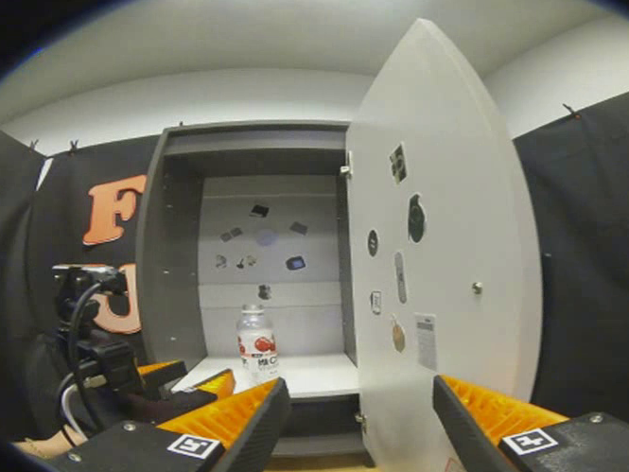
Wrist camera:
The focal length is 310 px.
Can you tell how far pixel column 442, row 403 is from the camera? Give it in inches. approx. 4.4 inches
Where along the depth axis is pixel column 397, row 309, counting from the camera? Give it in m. approx. 0.298 metres
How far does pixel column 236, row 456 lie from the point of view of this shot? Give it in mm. approx. 69 millimetres
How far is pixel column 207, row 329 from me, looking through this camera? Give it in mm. approx. 798 millimetres
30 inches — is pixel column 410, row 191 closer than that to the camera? yes
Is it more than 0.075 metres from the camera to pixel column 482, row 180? yes
